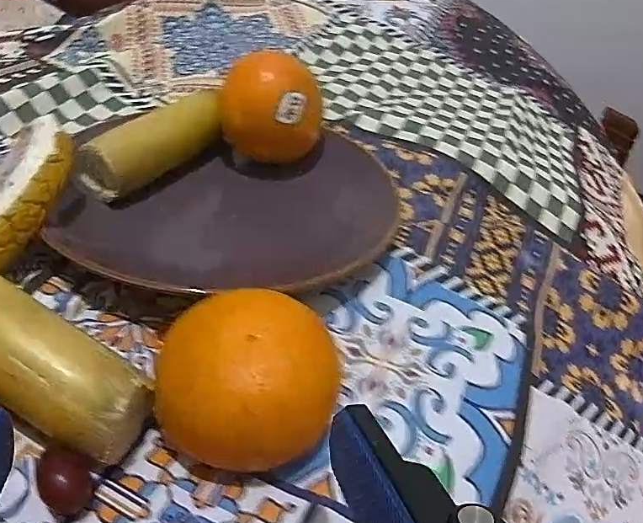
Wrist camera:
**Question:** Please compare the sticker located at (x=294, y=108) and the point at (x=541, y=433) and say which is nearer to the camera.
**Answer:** The point at (x=541, y=433) is in front.

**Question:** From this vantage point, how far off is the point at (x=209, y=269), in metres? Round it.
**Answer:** That's 0.22 metres.

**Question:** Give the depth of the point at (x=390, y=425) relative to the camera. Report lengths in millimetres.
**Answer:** Depth: 189 millimetres.

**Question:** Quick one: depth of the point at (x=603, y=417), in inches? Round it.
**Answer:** It's 9 inches away.

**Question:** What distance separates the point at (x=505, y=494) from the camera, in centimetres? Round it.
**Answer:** Its depth is about 18 centimetres.

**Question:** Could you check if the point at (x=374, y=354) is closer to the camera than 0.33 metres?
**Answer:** yes

